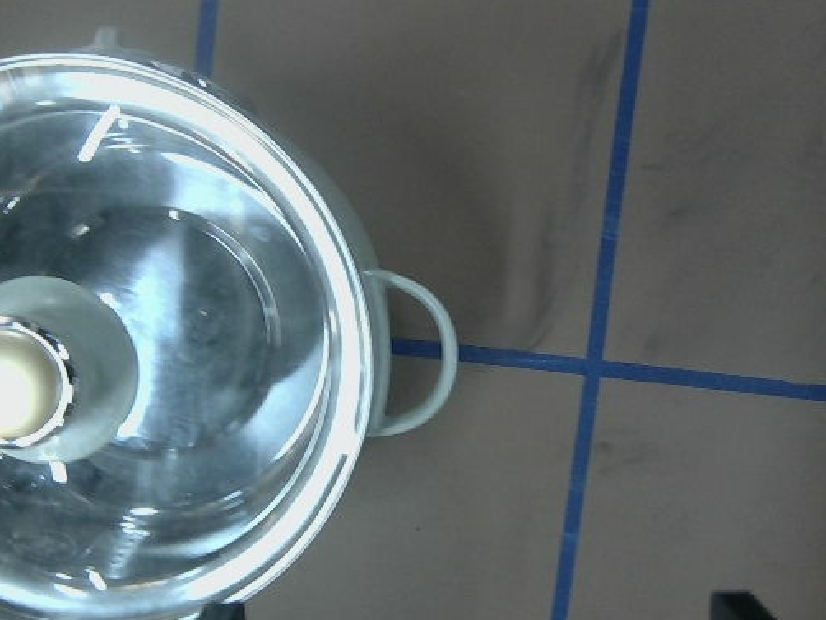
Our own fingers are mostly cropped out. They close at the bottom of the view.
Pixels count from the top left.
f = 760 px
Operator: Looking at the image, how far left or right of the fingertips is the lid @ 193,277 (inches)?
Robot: About 5.0in to the left, I think.
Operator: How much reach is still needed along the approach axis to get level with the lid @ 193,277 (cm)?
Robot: It's 24.1cm.
